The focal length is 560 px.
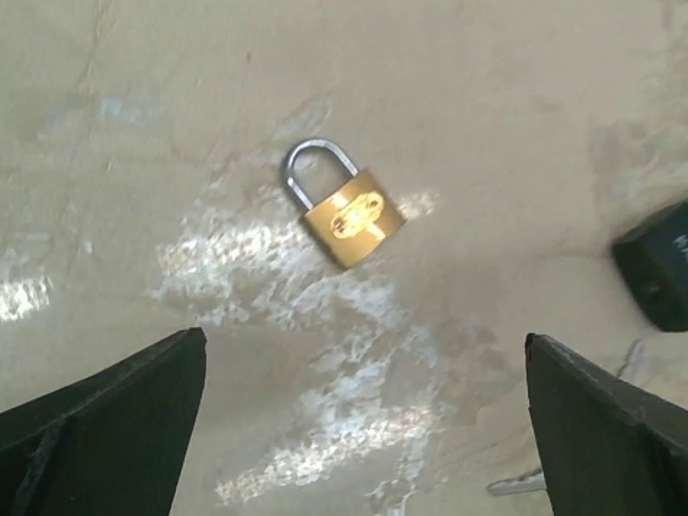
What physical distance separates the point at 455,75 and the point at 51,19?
181mm

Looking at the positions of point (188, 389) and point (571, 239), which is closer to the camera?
point (188, 389)

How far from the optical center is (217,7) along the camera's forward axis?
25.4 cm

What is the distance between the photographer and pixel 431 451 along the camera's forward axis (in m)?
0.26

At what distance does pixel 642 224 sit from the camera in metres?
0.30

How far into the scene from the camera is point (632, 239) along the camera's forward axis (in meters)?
0.28

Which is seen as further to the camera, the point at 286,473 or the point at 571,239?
the point at 571,239

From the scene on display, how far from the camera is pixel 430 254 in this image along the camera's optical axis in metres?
0.27

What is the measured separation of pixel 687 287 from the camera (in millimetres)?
273

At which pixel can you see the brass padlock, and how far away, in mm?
(345,212), 248 mm

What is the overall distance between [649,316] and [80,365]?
0.909ft

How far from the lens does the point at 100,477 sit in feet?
0.32

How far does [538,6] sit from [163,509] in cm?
30.0

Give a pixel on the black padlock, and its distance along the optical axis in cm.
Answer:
[677, 271], 27.3 cm

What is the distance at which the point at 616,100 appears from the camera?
0.31 m

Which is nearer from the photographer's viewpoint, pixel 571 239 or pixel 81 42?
pixel 81 42

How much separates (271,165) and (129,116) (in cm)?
6.1

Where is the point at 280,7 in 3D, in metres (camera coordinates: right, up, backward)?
(-0.029, 0.116, -0.262)

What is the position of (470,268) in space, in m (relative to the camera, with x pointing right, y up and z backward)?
(0.063, -0.005, -0.274)
